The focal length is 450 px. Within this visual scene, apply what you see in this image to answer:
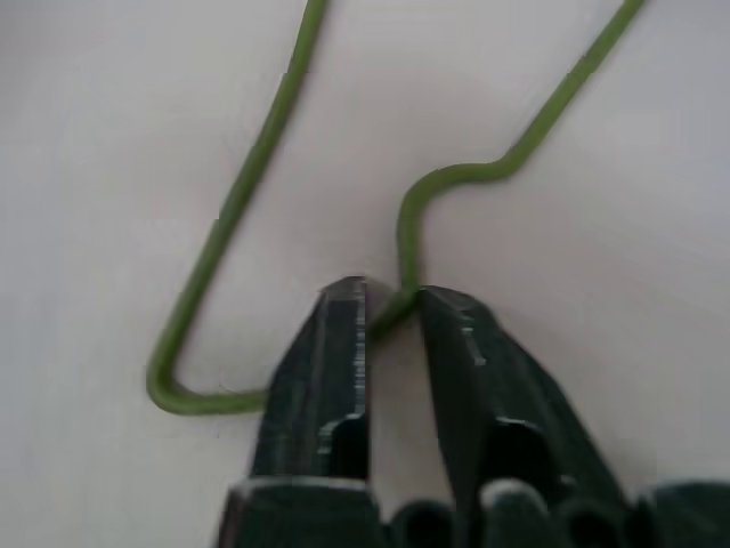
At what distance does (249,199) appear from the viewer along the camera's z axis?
0.368 feet

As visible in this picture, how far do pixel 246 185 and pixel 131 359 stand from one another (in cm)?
4.9

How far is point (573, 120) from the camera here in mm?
118

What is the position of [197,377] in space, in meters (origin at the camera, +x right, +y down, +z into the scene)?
(-0.037, 0.024, 0.103)

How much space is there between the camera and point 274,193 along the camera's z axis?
113mm

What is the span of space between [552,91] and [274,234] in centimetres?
8.2

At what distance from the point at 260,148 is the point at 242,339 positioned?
1.86 inches

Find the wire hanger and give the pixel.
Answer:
[246,182]

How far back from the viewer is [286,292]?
107mm

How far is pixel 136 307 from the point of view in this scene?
10.5 centimetres

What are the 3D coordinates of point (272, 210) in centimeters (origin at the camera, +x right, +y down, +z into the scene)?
(-2.2, -1.5, 11.2)

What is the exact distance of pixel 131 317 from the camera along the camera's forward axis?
105 mm

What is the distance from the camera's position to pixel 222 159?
0.11 m

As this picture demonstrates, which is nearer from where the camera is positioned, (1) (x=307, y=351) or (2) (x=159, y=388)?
(1) (x=307, y=351)

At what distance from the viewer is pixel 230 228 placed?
0.361 ft

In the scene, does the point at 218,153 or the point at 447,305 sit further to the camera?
the point at 218,153

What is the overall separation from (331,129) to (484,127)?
39 millimetres
